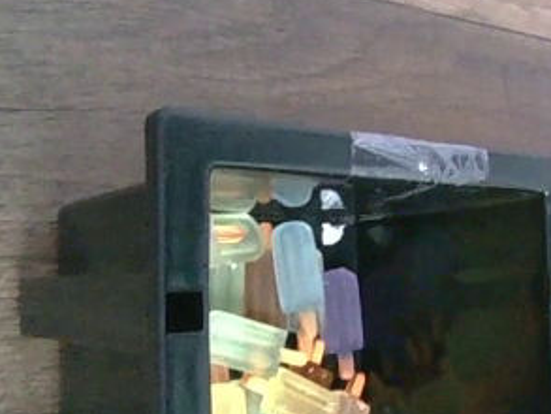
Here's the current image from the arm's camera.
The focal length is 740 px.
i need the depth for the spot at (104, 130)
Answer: 20.5 centimetres
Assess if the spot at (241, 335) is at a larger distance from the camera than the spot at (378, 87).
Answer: Nope
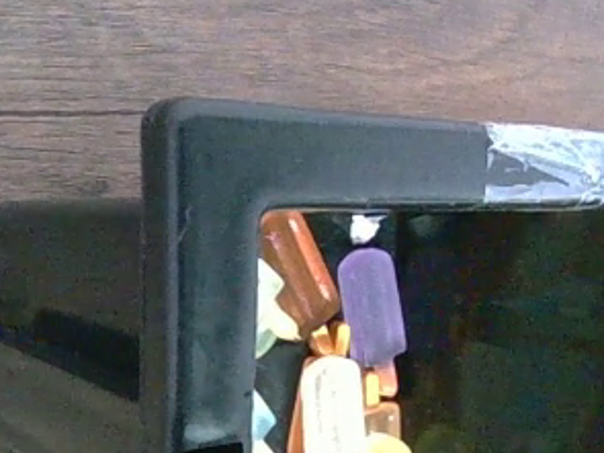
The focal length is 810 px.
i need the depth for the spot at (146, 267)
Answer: 7.4 centimetres
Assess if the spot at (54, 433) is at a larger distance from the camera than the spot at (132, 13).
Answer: Nope
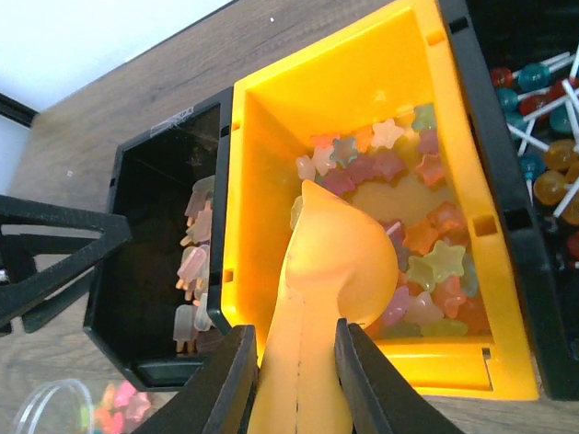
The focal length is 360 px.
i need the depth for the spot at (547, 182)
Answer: 17.4 centimetres
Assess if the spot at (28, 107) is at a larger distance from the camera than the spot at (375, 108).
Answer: Yep
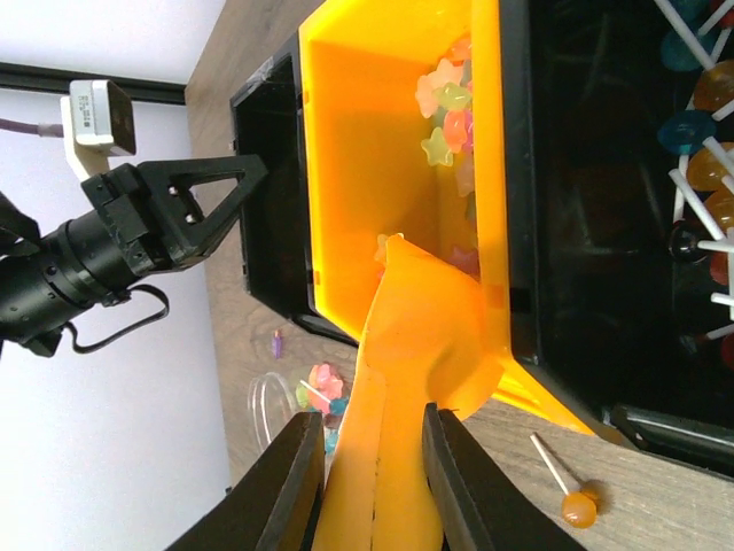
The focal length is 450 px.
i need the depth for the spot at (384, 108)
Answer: 23.2 centimetres
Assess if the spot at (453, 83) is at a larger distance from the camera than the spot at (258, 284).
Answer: Nope
